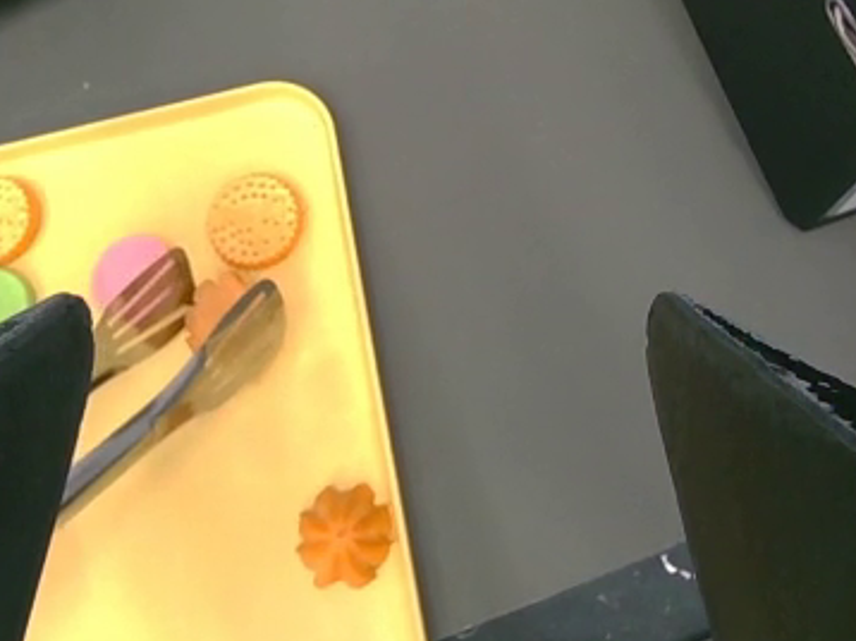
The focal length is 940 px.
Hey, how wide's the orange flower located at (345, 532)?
1.6 in.
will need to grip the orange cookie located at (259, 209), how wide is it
1.9 in.
